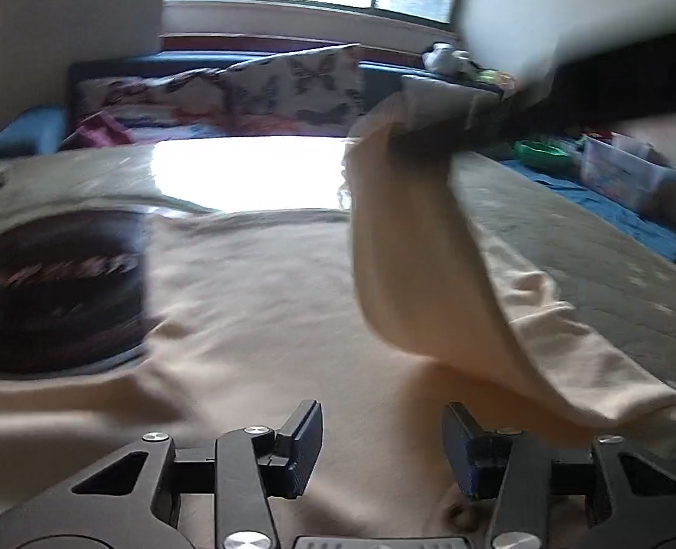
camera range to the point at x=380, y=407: 20.7cm
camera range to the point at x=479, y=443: 10.3cm
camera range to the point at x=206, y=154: 56.0cm
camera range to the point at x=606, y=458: 8.0cm
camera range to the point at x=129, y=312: 26.5cm
